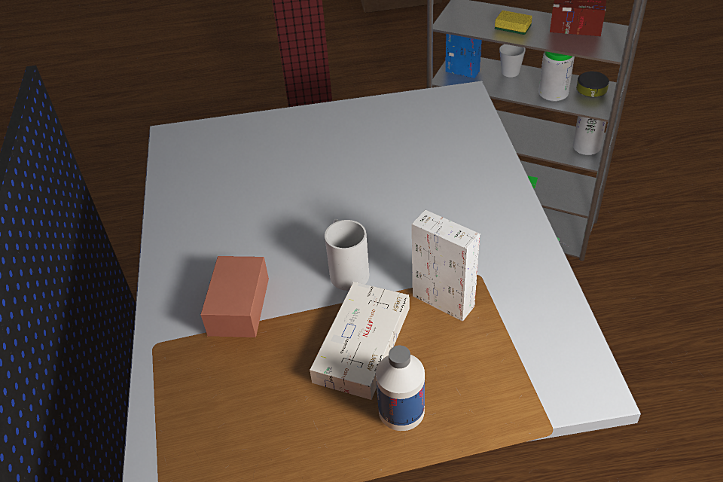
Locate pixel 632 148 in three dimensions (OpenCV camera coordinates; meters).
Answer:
(0.992, -0.338, 2.769)

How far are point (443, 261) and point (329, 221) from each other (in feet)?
1.07

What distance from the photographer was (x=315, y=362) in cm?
116.5

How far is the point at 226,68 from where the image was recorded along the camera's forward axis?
130.47 inches

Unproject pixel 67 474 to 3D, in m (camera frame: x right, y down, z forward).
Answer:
(-0.542, 0.430, 1.394)

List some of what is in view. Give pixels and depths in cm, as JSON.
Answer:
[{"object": "bottle", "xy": [401, 389], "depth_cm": 104.4}]

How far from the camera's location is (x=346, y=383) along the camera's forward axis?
1.15 m

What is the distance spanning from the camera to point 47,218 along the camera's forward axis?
148.9cm

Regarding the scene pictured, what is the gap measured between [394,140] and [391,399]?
696 millimetres

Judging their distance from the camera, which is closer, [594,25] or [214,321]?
[214,321]

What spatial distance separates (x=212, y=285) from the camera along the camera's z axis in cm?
126.1

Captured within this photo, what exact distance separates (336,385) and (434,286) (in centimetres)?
23.0

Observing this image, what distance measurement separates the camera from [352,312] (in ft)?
4.04

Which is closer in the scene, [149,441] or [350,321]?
[149,441]

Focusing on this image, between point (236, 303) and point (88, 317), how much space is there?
586mm

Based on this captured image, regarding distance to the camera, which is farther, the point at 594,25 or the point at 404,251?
the point at 594,25

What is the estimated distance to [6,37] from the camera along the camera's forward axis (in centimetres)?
362.0

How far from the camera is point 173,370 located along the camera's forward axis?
1216mm
